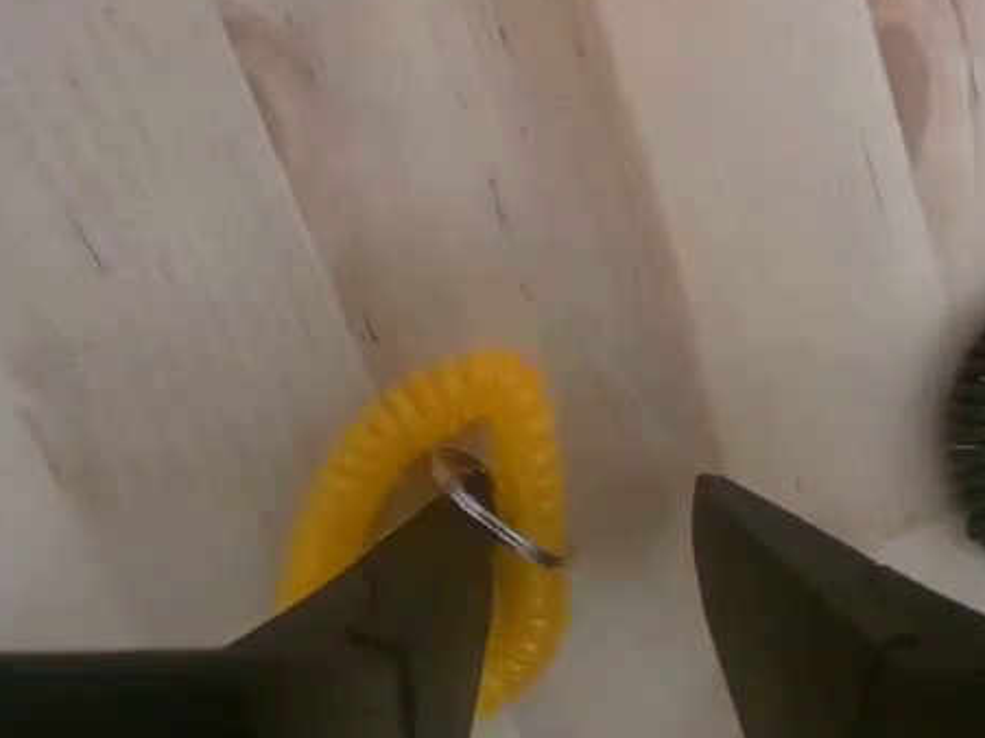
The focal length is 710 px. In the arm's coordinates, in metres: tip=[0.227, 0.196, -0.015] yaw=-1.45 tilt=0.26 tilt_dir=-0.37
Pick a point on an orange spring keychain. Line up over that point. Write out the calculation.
Orange spring keychain: pixel (529, 472)
Going straight down, the gripper lands at: (593, 496)
Error right in the image ≈ -0.011 m
Error up in the image ≈ 0.008 m
Image right, in the arm's axes = (cos(yaw), sin(yaw)) = (cos(-1.45), sin(-1.45)) = (0.121, -0.993)
Image up, in the arm's axes = (-sin(yaw), cos(yaw)) = (0.993, 0.121)
Move = error right × image right + error up × image up = -0.011 × (0.121, -0.993) + 0.008 × (0.993, 0.121) = (0.007, 0.012) m
Goal = tip + move = (0.227, 0.196) + (0.007, 0.012) = (0.234, 0.208) m
Distance to move = √(0.007² + 0.012²) = 0.014 m
Already lined up (within 0.02 m)? 0.014 < 0.02, so yes
